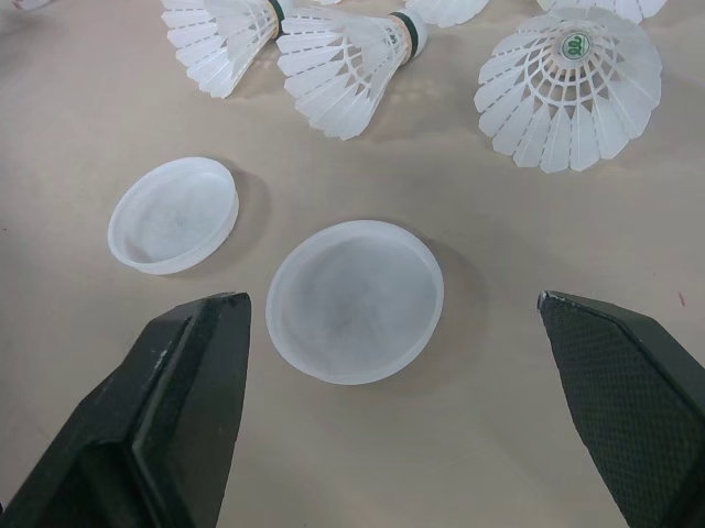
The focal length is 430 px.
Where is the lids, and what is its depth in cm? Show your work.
Location: (174, 213)
Endpoints: (114, 257), (232, 178)
Size in the image = sqrt((232 - 114)^2 + (257 - 178)^2) = 142 px
True size ≈ 6.7 cm
Depth = focal length * true size / size in the image = 430 * 6.7 / 142 = 20.3 cm
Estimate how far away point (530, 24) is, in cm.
17.1
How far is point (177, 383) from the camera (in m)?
0.06
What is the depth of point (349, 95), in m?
0.21
